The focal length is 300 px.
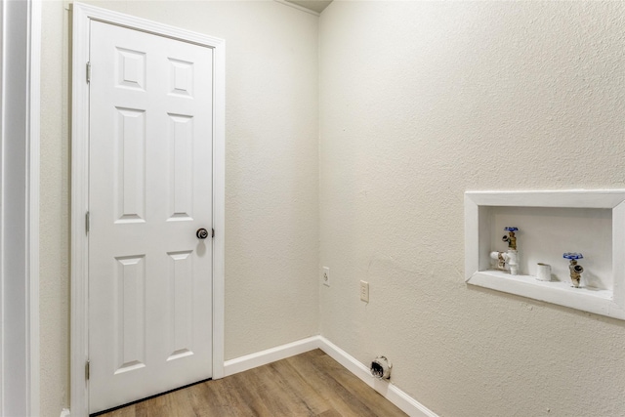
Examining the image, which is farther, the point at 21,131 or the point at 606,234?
the point at 606,234

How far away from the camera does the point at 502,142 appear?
3.74 ft

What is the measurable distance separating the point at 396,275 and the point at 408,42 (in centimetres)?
118

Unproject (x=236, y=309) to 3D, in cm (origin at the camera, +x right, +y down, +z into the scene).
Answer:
(-47, 63, 188)

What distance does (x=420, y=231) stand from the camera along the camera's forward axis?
1.46 metres

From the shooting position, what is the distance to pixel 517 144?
110 centimetres

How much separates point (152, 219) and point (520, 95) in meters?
1.76

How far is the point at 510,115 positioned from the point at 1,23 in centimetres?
148

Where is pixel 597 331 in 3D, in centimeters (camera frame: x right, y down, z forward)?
(87, 38, 92)

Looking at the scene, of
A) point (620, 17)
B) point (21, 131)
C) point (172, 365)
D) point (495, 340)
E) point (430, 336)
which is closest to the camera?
point (21, 131)

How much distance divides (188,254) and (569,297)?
171 centimetres

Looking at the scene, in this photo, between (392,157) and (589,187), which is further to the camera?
(392,157)

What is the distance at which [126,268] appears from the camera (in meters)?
1.57

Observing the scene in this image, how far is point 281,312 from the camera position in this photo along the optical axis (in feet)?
6.70

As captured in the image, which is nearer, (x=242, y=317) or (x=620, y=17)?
(x=620, y=17)

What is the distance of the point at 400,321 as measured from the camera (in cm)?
156

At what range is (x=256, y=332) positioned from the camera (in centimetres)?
195

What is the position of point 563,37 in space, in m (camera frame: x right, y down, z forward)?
(0.82, -0.55, 0.98)

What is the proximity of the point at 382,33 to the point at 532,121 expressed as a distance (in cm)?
96

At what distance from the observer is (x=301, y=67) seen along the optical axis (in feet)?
6.88

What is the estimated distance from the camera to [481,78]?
3.94 feet

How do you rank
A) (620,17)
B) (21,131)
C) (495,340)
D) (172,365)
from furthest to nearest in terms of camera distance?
(172,365), (495,340), (620,17), (21,131)

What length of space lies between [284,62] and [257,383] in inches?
79.7
